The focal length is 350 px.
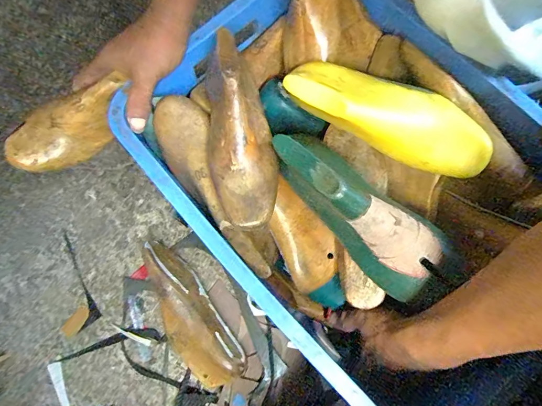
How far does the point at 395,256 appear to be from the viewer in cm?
36.4

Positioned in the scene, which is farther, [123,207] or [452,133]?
[123,207]

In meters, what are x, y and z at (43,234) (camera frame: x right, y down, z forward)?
(-0.419, 0.057, 0.648)

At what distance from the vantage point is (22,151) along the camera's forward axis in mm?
414

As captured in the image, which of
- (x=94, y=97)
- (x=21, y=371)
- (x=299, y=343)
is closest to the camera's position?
(x=299, y=343)

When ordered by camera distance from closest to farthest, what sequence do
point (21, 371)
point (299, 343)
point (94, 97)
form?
point (299, 343) < point (94, 97) < point (21, 371)

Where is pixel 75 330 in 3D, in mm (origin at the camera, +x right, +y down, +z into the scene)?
(-335, 219, 605)

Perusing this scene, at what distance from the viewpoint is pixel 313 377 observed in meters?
0.57

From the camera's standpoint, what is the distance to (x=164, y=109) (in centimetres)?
41.8

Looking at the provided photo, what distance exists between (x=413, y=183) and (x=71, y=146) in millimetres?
415

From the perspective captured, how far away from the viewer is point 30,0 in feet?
2.48

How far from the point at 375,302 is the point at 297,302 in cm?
12.2

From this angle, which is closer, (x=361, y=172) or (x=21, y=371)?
(x=361, y=172)

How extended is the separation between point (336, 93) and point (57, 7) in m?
0.74

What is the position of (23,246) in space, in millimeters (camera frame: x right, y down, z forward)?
(-452, 79, 643)

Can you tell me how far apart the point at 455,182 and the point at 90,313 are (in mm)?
608

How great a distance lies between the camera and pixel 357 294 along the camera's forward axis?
1.374ft

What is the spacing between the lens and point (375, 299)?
16.27 inches

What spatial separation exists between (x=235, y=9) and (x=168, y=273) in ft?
1.28

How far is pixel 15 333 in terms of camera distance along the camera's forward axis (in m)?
0.61

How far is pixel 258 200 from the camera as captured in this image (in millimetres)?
375

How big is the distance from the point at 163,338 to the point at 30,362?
0.23m

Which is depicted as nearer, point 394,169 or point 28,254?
point 394,169
